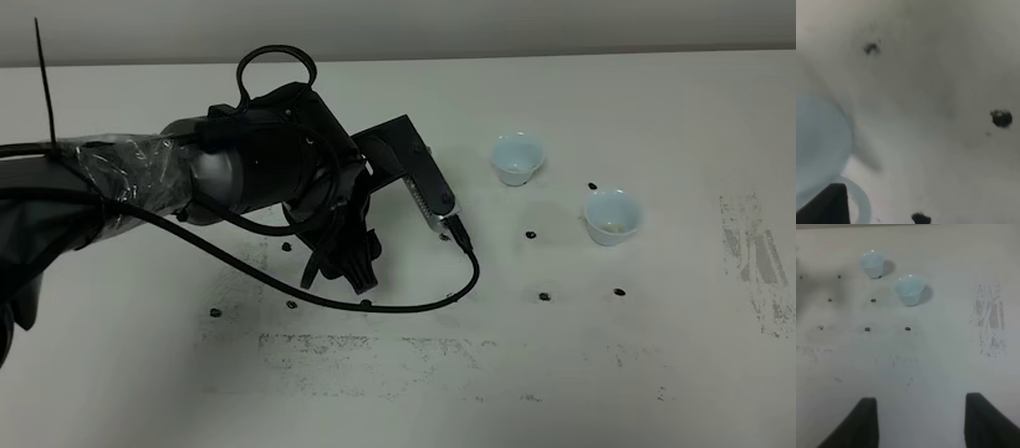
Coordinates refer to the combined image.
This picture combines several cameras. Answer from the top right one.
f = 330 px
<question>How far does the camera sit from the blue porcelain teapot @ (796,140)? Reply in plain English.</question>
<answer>Approximately 21.5 cm.</answer>
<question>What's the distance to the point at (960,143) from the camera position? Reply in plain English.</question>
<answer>I'd estimate 17.4 cm.</answer>
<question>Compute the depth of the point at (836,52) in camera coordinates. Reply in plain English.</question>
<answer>I'd say 20.2 cm.</answer>
